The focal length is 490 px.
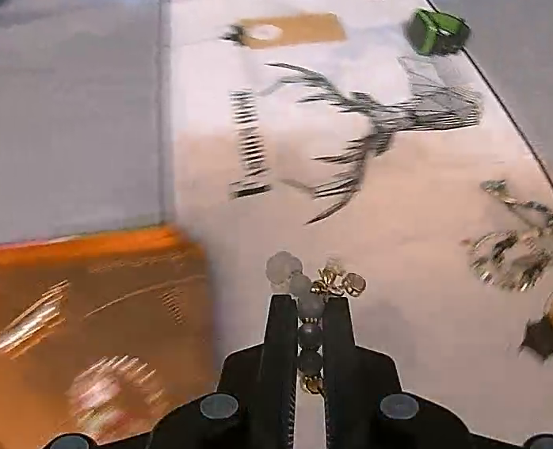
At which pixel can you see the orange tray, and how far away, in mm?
(54, 360), 305 mm

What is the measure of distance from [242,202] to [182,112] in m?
0.119

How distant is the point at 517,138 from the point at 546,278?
0.483 feet

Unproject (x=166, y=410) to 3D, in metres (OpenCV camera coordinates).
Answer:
(-0.070, 0.118, 0.288)

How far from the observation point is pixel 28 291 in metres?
0.334

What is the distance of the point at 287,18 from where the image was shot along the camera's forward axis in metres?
0.519

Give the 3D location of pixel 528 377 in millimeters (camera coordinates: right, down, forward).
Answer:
(167, 107, 288)

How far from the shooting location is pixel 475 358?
0.299 meters

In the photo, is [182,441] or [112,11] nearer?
[182,441]

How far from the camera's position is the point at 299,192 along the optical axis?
1.250ft

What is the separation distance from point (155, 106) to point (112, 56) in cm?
10.8

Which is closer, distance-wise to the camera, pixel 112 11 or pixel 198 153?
pixel 198 153

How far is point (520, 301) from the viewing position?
320 millimetres

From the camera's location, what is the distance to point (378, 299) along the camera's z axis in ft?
1.077

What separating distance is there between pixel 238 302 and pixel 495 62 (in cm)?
37.8

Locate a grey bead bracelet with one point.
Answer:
[311, 336]

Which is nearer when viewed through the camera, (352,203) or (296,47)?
(352,203)

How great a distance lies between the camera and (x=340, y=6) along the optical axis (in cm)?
53.2

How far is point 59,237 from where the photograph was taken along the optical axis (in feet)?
1.185
